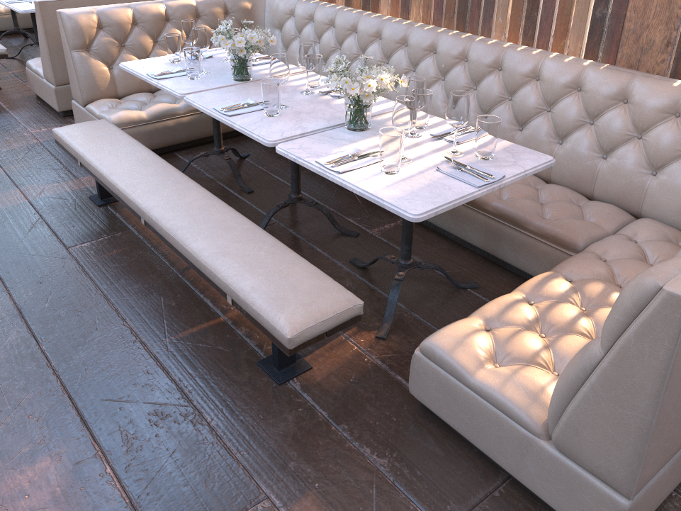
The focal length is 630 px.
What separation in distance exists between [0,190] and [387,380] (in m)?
2.65

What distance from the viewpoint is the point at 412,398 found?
2242mm

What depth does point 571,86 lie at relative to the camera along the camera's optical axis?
2996 mm

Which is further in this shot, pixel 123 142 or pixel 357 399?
pixel 123 142

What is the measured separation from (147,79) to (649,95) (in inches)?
97.7

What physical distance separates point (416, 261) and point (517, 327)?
72 centimetres

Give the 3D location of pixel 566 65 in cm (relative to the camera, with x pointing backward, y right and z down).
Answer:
(-301, 111, -93)

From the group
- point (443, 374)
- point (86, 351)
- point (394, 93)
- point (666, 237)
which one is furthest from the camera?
point (394, 93)

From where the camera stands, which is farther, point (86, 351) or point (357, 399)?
point (86, 351)

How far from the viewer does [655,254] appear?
8.25 feet

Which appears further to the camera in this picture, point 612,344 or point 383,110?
point 383,110

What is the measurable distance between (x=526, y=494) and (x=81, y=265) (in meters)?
2.16

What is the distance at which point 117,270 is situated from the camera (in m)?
2.92

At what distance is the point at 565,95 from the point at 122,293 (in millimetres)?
2282

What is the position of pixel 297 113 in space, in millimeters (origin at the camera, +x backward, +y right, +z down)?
(-2834, -195, -652)

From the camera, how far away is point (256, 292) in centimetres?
209

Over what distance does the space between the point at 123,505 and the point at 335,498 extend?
61cm

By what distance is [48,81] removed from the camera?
471 cm

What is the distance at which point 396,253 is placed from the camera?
3086 mm

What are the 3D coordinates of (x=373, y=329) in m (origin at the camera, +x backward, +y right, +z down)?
(-2.57, 0.14, 0.30)

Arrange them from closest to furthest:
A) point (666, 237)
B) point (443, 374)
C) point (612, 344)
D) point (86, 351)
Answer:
point (612, 344) → point (443, 374) → point (86, 351) → point (666, 237)

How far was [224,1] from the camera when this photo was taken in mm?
4602

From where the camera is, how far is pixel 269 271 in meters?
2.20
